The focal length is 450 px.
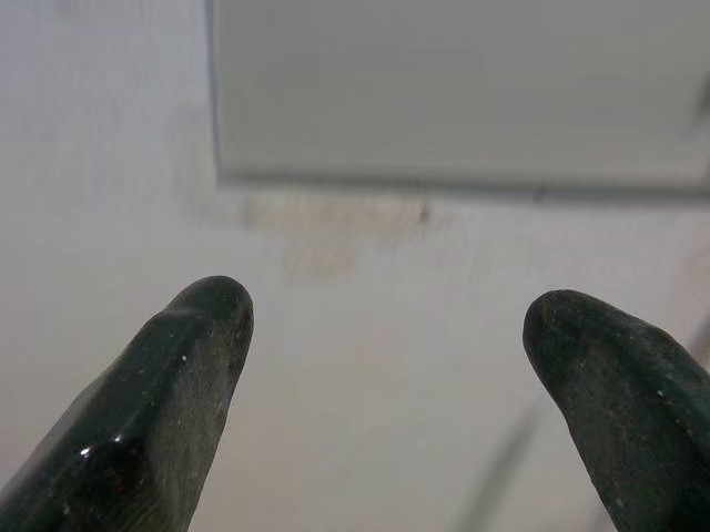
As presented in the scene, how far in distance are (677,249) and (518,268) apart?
0.077m

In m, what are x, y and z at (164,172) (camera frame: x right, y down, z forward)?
(-0.077, -0.036, 0.178)

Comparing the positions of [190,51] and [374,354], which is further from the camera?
[374,354]

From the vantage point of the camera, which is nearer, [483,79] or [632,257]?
[483,79]

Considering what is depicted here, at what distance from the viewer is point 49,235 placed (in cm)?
18.7

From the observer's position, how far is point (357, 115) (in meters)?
0.172

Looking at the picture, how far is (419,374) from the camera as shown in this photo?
0.236 m

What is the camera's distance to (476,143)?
0.595ft

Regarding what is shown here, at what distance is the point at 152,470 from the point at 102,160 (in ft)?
0.500

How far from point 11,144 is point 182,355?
0.158 meters

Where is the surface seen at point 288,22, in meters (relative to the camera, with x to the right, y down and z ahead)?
(-0.024, -0.084, 0.156)

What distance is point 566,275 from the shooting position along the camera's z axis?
0.705ft

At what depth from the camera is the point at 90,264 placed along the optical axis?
7.65 inches

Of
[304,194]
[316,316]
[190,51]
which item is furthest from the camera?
[316,316]

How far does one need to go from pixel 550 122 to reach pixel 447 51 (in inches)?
2.00

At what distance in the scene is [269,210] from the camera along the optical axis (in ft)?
0.615

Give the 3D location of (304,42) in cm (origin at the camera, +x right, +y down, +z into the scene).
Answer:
(-1.9, -7.8, 15.9)

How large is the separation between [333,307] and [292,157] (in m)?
0.073

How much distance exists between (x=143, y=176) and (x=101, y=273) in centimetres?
5.1

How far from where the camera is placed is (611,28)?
164mm

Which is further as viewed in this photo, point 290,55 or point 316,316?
point 316,316

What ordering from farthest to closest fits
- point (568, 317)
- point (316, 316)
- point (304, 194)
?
point (316, 316) → point (304, 194) → point (568, 317)

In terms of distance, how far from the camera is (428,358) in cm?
23.2
